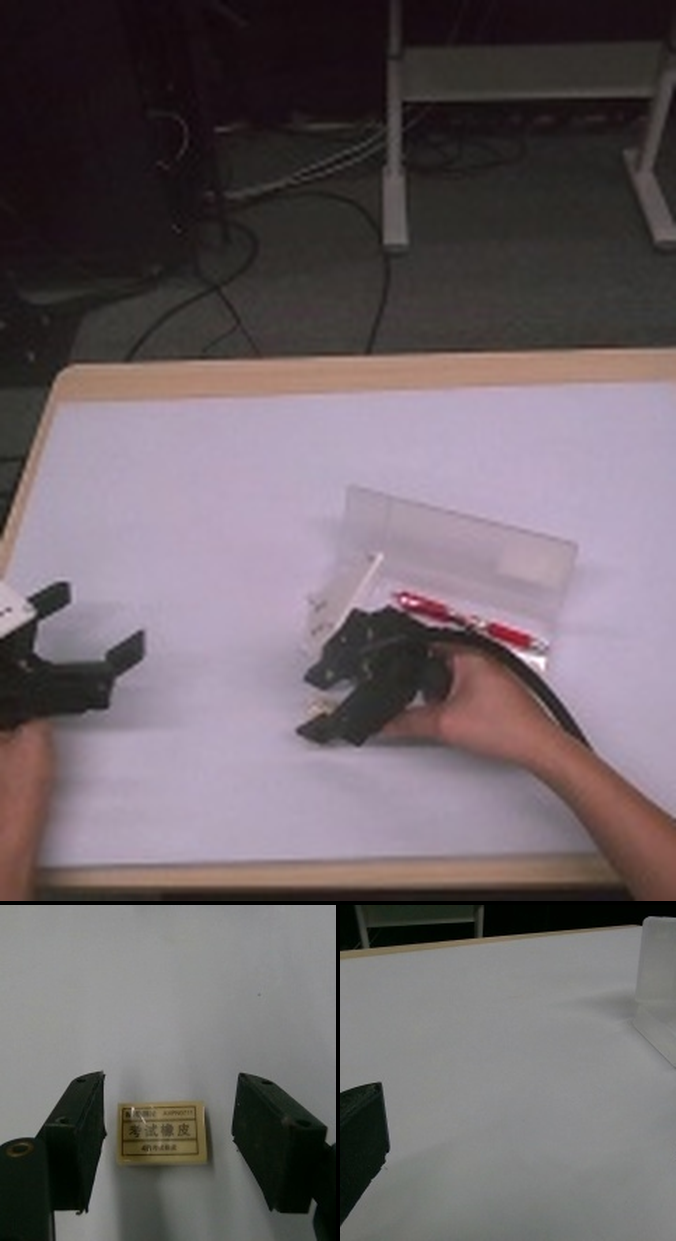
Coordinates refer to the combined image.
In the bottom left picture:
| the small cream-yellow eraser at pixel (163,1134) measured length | 0.031 meters. |
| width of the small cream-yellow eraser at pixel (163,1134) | 0.022 meters. |
